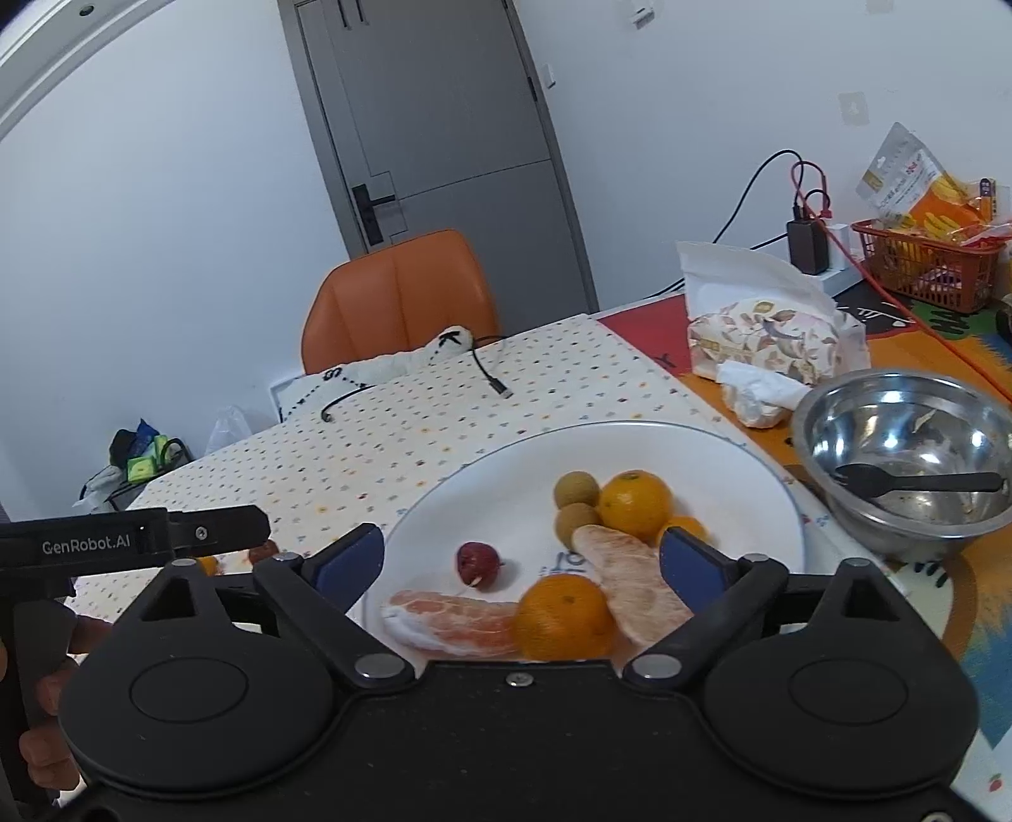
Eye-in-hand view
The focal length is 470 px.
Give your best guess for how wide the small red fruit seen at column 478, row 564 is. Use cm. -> ~2.4 centimeters
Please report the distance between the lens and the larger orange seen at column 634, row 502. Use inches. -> ~8.8 inches
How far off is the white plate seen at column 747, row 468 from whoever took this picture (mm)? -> ~217 millimeters
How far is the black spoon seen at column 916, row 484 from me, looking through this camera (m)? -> ~0.183 meters
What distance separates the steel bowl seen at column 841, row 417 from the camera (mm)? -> ~223 millimeters
